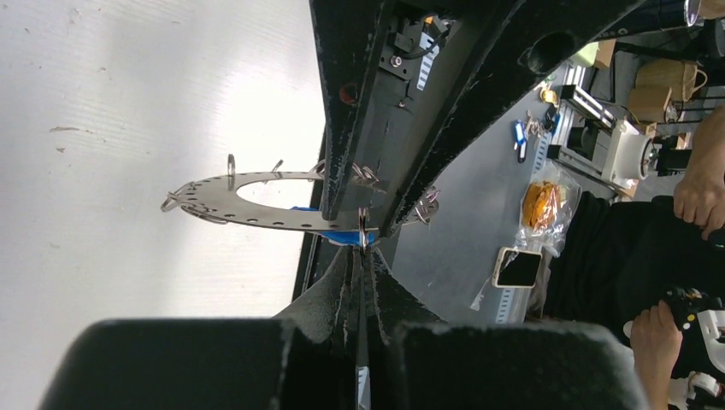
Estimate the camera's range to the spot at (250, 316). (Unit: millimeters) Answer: 418 mm.
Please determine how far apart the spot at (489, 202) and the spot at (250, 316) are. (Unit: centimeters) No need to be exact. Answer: 46 cm.
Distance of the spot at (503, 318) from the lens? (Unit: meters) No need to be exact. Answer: 0.78 m.
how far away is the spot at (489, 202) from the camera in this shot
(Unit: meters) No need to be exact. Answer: 0.67 m.
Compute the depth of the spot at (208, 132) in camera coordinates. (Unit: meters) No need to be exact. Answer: 0.36 m.
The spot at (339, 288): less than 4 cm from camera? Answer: No.
